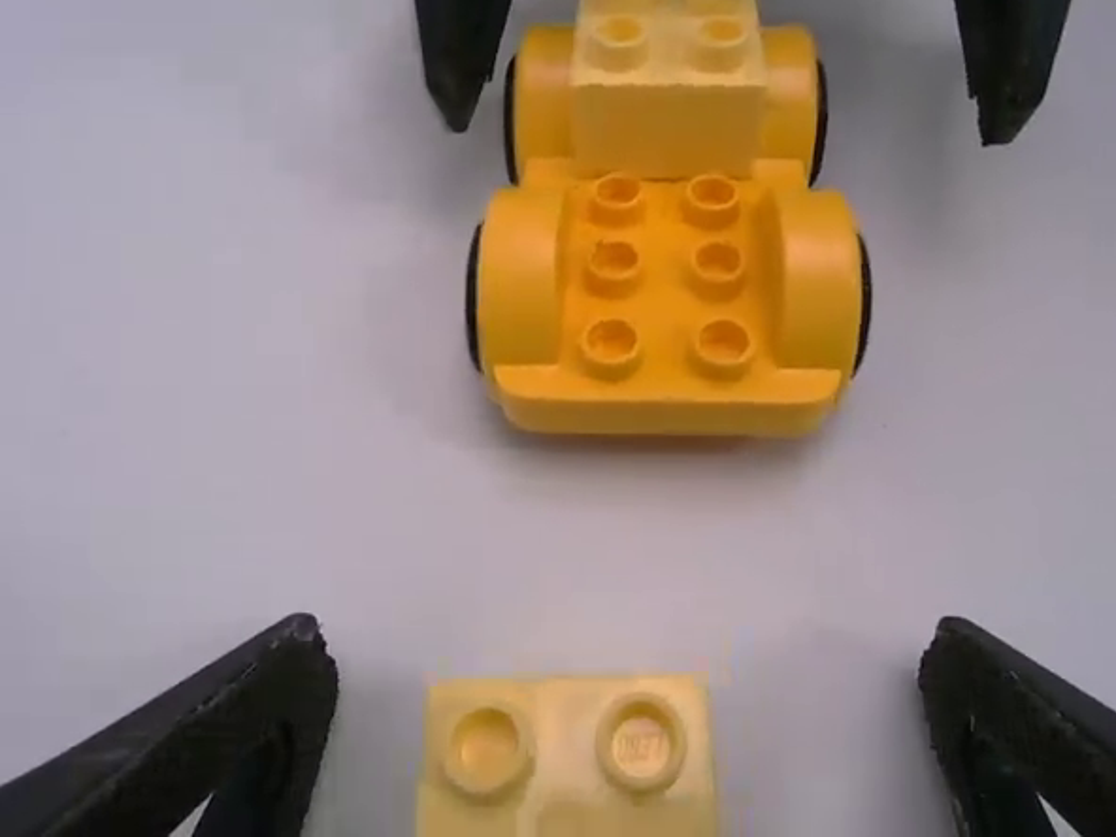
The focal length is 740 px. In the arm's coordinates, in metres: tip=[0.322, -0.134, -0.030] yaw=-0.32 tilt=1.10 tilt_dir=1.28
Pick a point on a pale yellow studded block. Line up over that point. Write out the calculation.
Pale yellow studded block: at (668, 65)
Where the gripper would land: (628, 678)
Error right in the image ≈ 0.011 m
Error up in the image ≈ 0.085 m
Image right, in the arm's axes = (cos(yaw), sin(yaw)) = (cos(-0.32), sin(-0.32)) = (0.949, -0.315)
Image up, in the arm's axes = (-sin(yaw), cos(yaw)) = (0.315, 0.949)
Move = error right × image right + error up × image up = 0.011 × (0.949, -0.315) + 0.085 × (0.315, 0.949) = (0.037, 0.077) m
New position = tip + move = (0.322, -0.134) + (0.037, 0.077) = (0.359, -0.057) m
Length of the move = √(0.037² + 0.077²) = 0.085 m
Lined up to begin with (within 0.02 m)? 0.085 ≥ 0.02, so no
